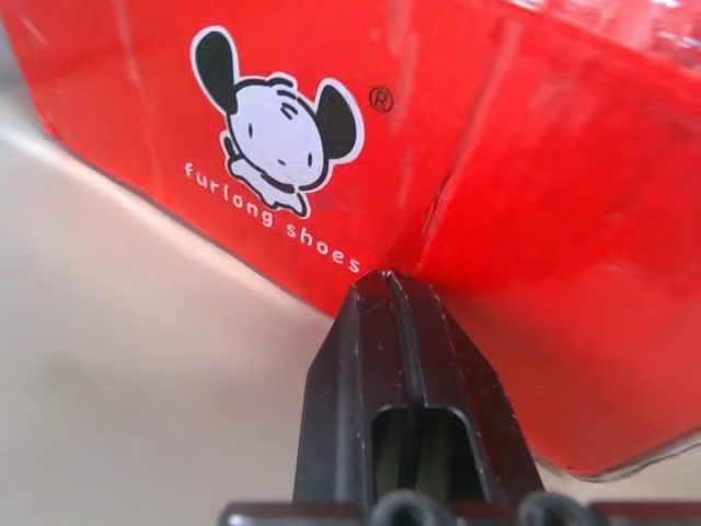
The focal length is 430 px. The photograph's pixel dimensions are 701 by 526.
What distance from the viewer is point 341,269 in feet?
0.330

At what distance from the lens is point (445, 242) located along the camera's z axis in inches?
3.28

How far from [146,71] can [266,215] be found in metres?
0.041

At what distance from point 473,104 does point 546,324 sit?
43mm

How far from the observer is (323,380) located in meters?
0.065

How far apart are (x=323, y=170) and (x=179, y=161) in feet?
0.144

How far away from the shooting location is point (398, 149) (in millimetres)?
77

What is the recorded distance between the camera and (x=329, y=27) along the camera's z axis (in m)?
0.070

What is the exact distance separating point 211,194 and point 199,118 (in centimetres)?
2.0

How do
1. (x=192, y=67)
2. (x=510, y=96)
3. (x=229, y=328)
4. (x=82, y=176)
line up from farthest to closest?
1. (x=82, y=176)
2. (x=229, y=328)
3. (x=192, y=67)
4. (x=510, y=96)

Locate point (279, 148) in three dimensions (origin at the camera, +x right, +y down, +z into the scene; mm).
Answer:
(-15, -24, 89)

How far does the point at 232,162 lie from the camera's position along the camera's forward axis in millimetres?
98

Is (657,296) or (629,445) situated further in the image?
(629,445)

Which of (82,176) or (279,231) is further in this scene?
(82,176)

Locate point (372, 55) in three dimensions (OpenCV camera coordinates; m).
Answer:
(0.003, -0.034, 0.070)

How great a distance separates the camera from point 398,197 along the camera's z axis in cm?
8.3

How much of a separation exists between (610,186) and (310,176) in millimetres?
54

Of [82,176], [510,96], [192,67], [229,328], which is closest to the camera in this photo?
[510,96]

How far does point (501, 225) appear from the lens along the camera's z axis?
75 mm

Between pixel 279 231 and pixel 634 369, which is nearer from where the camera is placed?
pixel 634 369

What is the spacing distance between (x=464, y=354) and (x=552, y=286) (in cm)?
2.3

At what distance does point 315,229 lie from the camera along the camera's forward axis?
0.319ft

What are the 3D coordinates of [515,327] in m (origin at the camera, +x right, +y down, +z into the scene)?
(0.032, 0.013, 0.086)
